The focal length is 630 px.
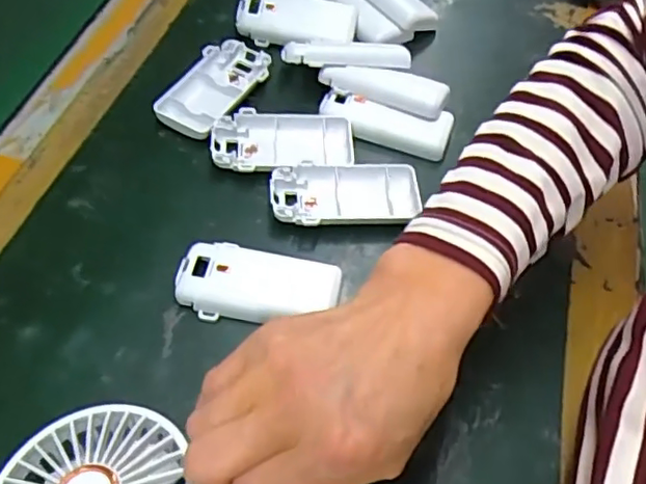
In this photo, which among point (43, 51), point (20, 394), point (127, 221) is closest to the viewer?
point (20, 394)

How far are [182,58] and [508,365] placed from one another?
342mm

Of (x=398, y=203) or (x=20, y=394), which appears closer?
(x=20, y=394)

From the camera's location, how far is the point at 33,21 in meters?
1.436

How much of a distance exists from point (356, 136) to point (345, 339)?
0.235m

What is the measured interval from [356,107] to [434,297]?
229mm

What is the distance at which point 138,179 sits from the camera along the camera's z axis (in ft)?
1.390

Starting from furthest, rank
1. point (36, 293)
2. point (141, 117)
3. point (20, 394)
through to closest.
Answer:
point (141, 117) → point (36, 293) → point (20, 394)

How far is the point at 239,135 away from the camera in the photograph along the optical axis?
44.1 centimetres

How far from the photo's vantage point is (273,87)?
47.7 cm

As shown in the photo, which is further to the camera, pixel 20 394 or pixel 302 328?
pixel 20 394

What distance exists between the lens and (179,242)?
0.393 metres

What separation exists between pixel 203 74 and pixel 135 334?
21.3cm

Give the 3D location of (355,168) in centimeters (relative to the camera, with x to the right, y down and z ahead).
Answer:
(2.2, -4.9, 42.1)

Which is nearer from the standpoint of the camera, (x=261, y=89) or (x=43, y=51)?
(x=261, y=89)

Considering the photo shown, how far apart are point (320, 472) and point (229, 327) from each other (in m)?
0.154

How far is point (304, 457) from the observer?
220 mm

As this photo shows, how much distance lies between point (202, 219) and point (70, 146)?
0.108 metres

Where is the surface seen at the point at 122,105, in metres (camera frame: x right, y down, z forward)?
(-0.147, -0.100, 0.463)

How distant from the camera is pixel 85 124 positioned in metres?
0.444

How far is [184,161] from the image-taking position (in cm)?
43.7

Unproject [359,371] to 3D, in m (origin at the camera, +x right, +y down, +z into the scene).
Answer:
(0.014, 0.048, 0.236)

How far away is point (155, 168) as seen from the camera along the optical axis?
16.99 inches
